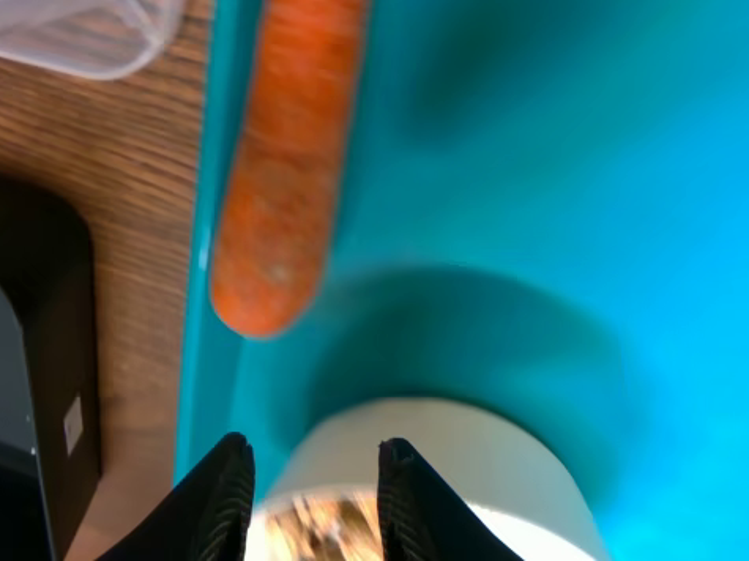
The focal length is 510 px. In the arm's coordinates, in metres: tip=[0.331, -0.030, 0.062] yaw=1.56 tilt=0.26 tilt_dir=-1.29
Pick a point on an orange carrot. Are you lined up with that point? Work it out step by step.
Orange carrot: at (284, 167)
Going straight down, the gripper lands at: (368, 288)
Error right in the image ~ -0.016 m
Error up in the image ~ 0.043 m
Image right, in the arm's axes = (cos(yaw), sin(yaw)) = (cos(1.56), sin(1.56)) = (0.011, 1.000)
Image up, in the arm's axes = (-sin(yaw), cos(yaw)) = (-1.000, 0.011)
Move = error right * image right + error up * image up = -0.016 * (0.011, 1.000) + 0.043 * (-1.000, 0.011) = (-0.043, -0.016) m
Goal = tip + move = (0.331, -0.030) + (-0.043, -0.016) = (0.288, -0.046) m
Distance to move = sqrt((-0.043)**2 + (-0.016)**2) = 0.046 m
Lined up (within 0.02 m)? 0.046 >= 0.02, so no
